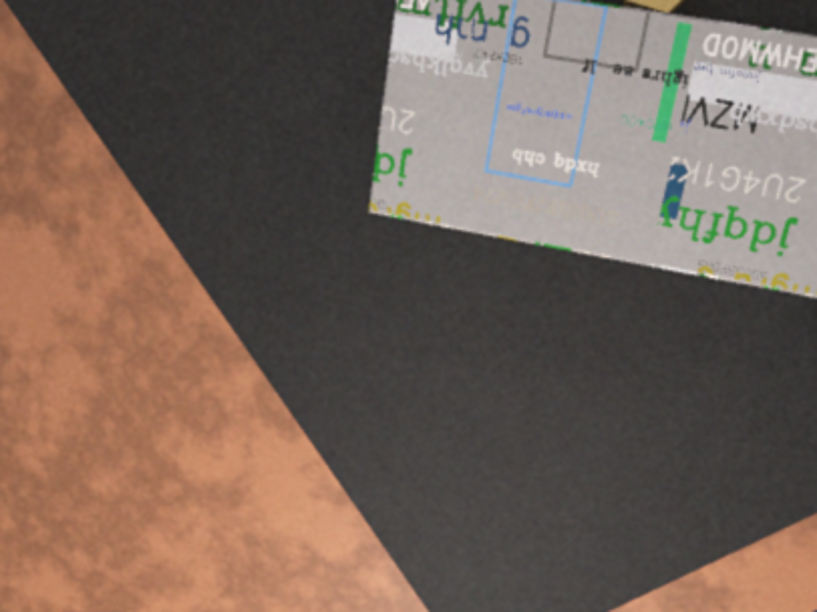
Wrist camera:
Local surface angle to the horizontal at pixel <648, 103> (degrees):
0
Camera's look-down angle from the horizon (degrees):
72
